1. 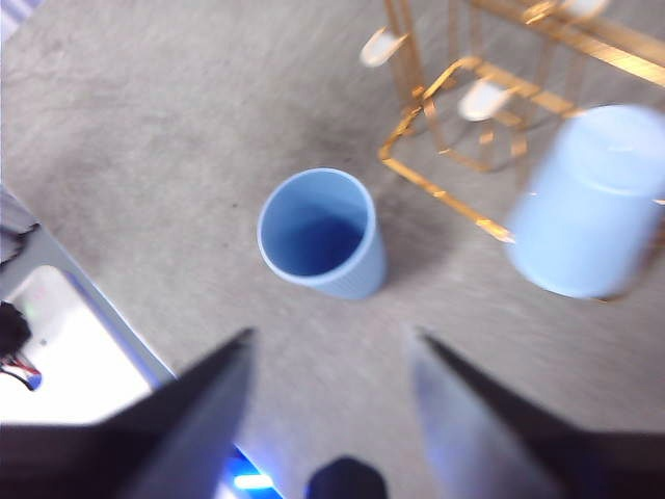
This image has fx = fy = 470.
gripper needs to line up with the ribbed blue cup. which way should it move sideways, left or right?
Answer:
right
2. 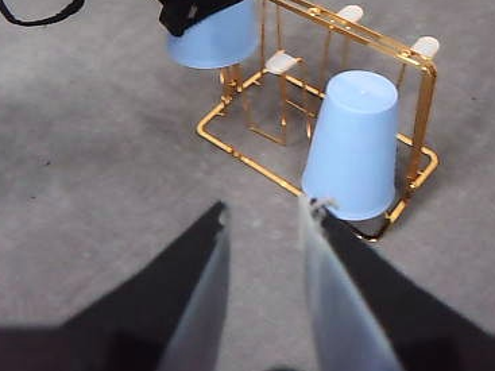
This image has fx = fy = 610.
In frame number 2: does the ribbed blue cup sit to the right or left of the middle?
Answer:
right
